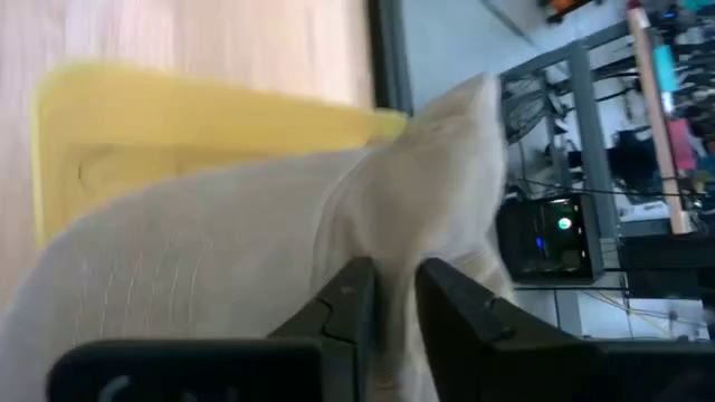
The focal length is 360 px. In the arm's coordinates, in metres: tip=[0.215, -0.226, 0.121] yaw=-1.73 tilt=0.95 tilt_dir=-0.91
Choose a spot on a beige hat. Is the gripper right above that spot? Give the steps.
Beige hat: at (223, 257)
Where the gripper would land: (218, 283)
Gap right in the picture ≈ -0.035 m
Gap up in the picture ≈ 0.003 m
Picture right, in the arm's axes = (cos(yaw), sin(yaw)) = (cos(-1.73), sin(-1.73)) = (-0.159, -0.987)
Picture up, in the arm's axes = (-sin(yaw), cos(yaw)) = (0.987, -0.159)
Move = gap right * picture right + gap up * picture up = -0.035 * (-0.159, -0.987) + 0.003 * (0.987, -0.159) = (0.009, 0.034) m
New position = tip + move = (0.215, -0.226) + (0.009, 0.034) = (0.224, -0.192) m
Length of the move = sqrt(0.009^2 + 0.034^2) = 0.035 m
Lined up (within 0.02 m)? 0.035 >= 0.02, so no
